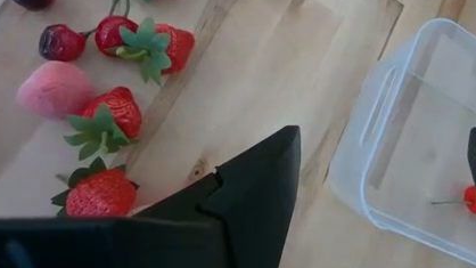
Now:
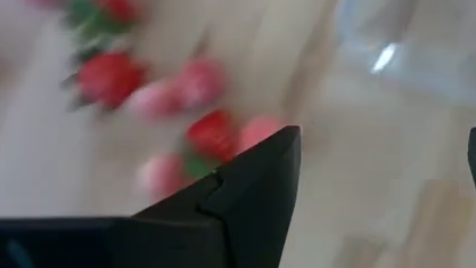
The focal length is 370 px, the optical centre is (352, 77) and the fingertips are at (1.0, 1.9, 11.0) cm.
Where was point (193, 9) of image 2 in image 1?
[197, 130]
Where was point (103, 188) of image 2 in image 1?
out of view
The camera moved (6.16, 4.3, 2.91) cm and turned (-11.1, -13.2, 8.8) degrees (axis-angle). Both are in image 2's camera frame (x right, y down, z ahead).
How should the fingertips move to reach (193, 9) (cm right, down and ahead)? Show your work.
Same point in image 1: (197, 130)
Lens distortion: small
With the camera's turn undone = (197, 130) rotated by (11.1, 13.2, -8.8) degrees = (295, 72)
Parallax in x = 295 - 193 = 102 px
Pixels from centre = 295 - 352 = -57 px
Depth = (focal length × move right - pixels from centre × move ahead) / parallax = (370 × 6.16 - (-57) × 2.91) / 102 = (2279.2 - (-165.87)) / 102 = 2445.07 / 102 = 24.0 cm
Right of the camera = (x - centre x) × depth / focal length = (193 - 352) × 24.0 / 370 = -10.3 cm
Down from the camera = (y - centre y) × depth / focal length = (9 - 77) × 24.0 / 370 = -4.4 cm
From the fingertips = (right, down, depth) - fingertips = (-10.3, -4.4, 24.0) - (1.0, 1.9, 11.0) = (-11.3, -6.3, 13.0) cm
Would closing now pinch that exact spot? no
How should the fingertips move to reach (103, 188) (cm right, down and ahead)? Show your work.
Same point in image 1: out of view, so can't triangulate
Depth ≈ 22.8 cm
Right of the camera ≈ -15.6 cm
Down from the camera ≈ 6.9 cm
From the fingertips = (right, down, depth) - fingertips = (-15.6, 6.9, 22.8) - (1.0, 1.9, 11.0) = (-16.6, 5.0, 11.8) cm
Would closing now pinch that exact spot? no
